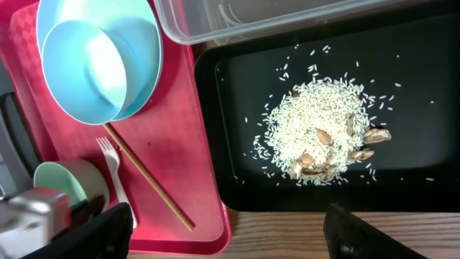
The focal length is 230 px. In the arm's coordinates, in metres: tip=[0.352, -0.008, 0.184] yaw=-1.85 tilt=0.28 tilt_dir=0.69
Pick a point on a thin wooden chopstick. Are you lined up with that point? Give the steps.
Thin wooden chopstick: at (155, 186)
Spot straight below the gripper: (267, 116)
Error right in the image ≈ -0.158 m
Error up in the image ≈ -0.116 m
Image right, in the arm's axes = (cos(yaw), sin(yaw)) = (cos(-1.85), sin(-1.85)) = (-0.276, -0.961)
Image up, in the arm's axes = (-sin(yaw), cos(yaw)) = (0.961, -0.276)
Move = error right * image right + error up * image up = -0.158 * (-0.276, -0.961) + (-0.116) * (0.961, -0.276) = (-0.068, 0.184) m
Target = tip + move = (0.352, -0.008) + (-0.068, 0.184) = (0.284, 0.176) m
Distance to move = sqrt((-0.068)^2 + 0.184^2) = 0.196 m
Lined up (within 0.02 m)? 0.196 >= 0.02, so no
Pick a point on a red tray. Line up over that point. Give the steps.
Red tray: at (162, 132)
Spot straight below the gripper: (267, 116)
Error right in the image ≈ -0.141 m
Error up in the image ≈ -0.031 m
Image right, in the arm's axes = (cos(yaw), sin(yaw)) = (cos(-1.85), sin(-1.85)) = (-0.276, -0.961)
Image up, in the arm's axes = (-sin(yaw), cos(yaw)) = (0.961, -0.276)
Move = error right * image right + error up * image up = -0.141 * (-0.276, -0.961) + (-0.031) * (0.961, -0.276) = (0.009, 0.144) m
Target = tip + move = (0.352, -0.008) + (0.009, 0.144) = (0.361, 0.136) m
Distance to move = sqrt(0.009^2 + 0.144^2) = 0.144 m
Already lined up (within 0.02 m)? 0.144 >= 0.02, so no
